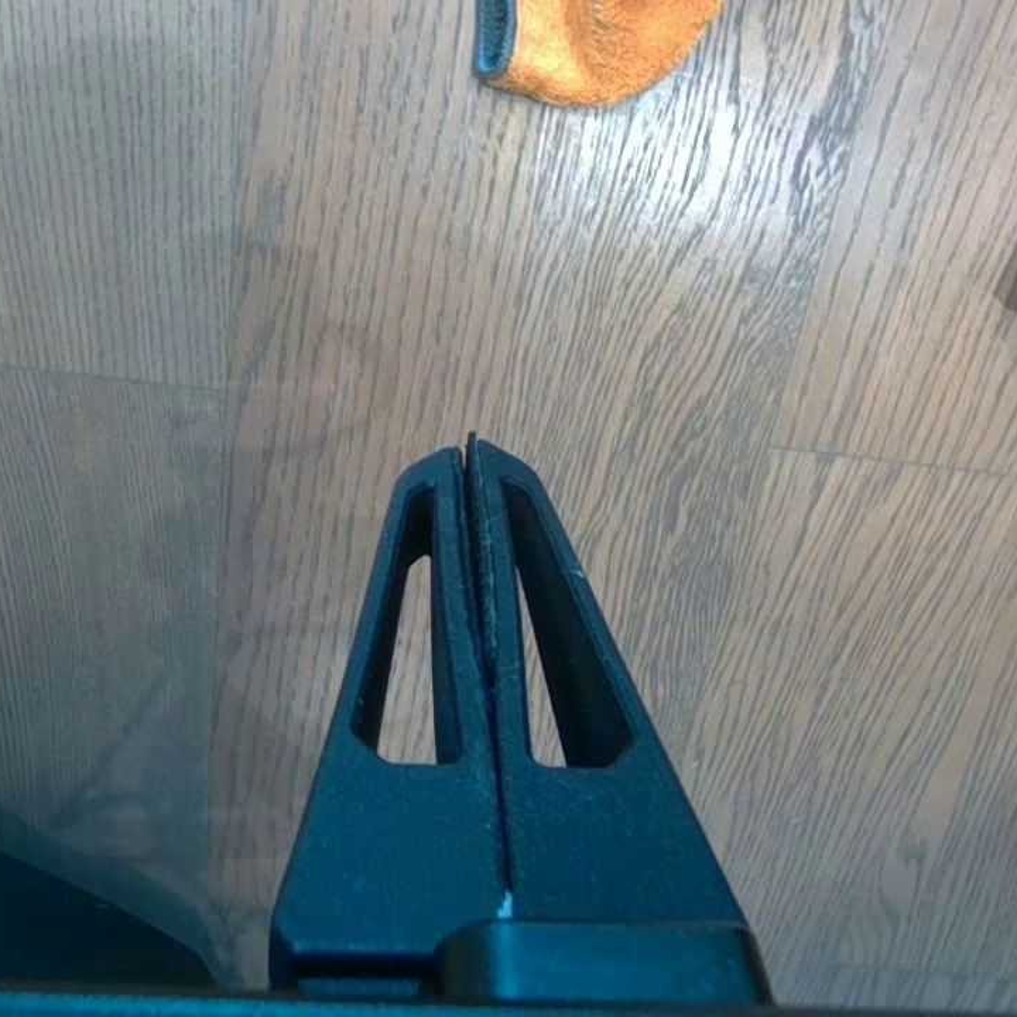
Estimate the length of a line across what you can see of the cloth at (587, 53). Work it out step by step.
Real span ≈ 8.4 cm
Endpoints: (475, 53), (690, 53)
Apparent span = 690 − 475 = 215 px
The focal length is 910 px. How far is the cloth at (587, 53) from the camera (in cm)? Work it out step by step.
Distance = focal length × real span ÷ apparent span = 910 × 8.4 ÷ 215 = 35.6 cm
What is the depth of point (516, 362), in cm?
41.4
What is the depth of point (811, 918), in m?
0.540
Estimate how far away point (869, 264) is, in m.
0.399
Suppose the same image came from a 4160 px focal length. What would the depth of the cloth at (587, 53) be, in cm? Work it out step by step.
Distance = focal length × real span ÷ apparent span = 4160 × 8.4 ÷ 215 = 162.5 cm
